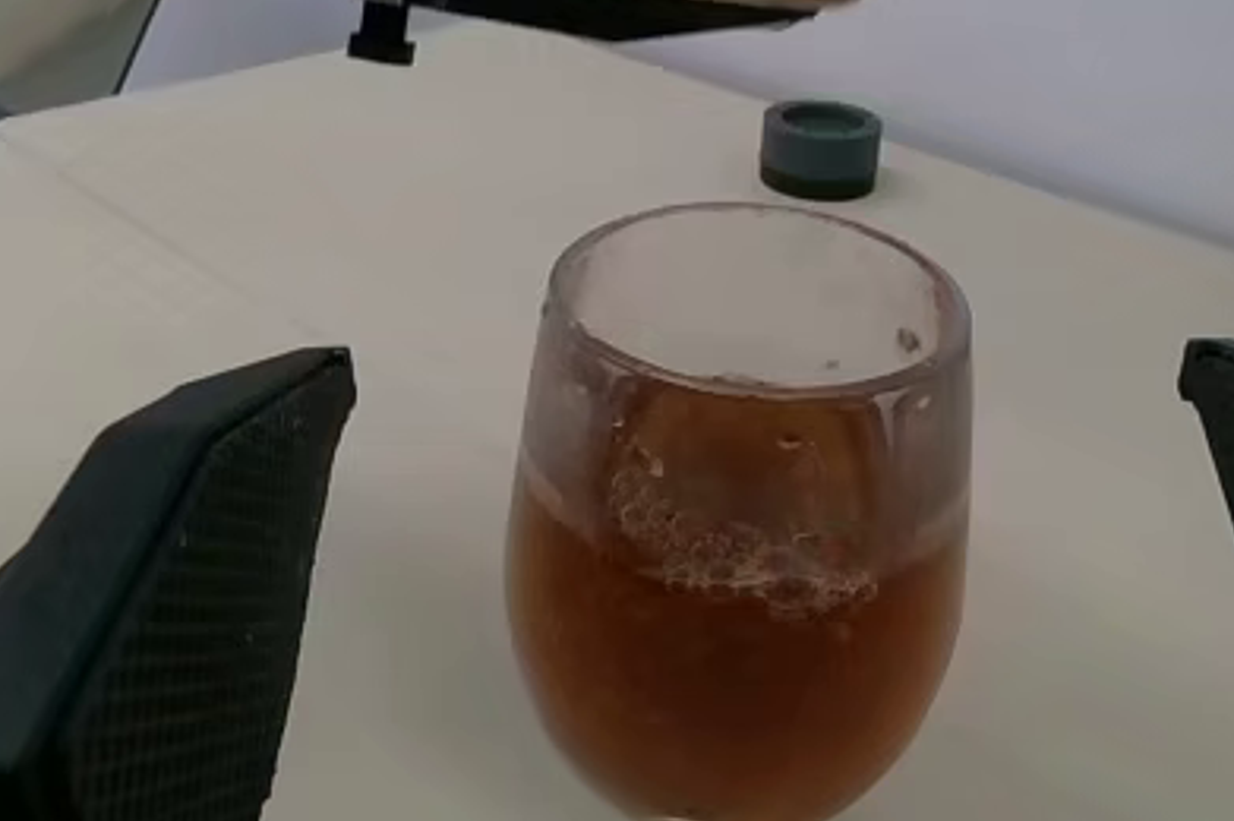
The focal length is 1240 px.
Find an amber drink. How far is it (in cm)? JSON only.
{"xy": [740, 648], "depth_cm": 16.0}
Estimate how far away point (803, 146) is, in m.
0.665
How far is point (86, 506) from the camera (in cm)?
7.1
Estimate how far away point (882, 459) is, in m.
0.160
